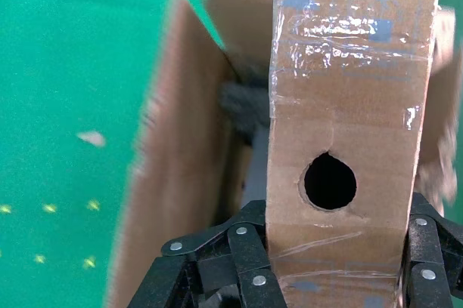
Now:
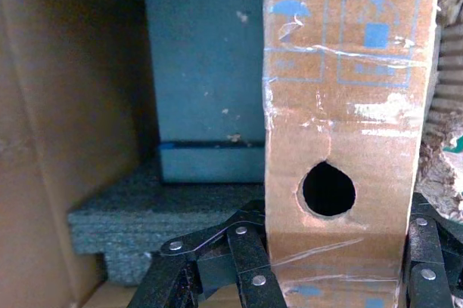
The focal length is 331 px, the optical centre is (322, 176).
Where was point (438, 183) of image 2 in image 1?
hidden
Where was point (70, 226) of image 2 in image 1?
hidden
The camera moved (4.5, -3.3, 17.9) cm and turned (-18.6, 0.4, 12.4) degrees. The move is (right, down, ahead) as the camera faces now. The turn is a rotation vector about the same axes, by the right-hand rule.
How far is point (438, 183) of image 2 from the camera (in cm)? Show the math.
In image 1: hidden, so can't triangulate
Depth by eye ~ 19.4 cm
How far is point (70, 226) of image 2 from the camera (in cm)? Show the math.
In image 1: hidden, so can't triangulate
Depth by eye ~ 30.3 cm
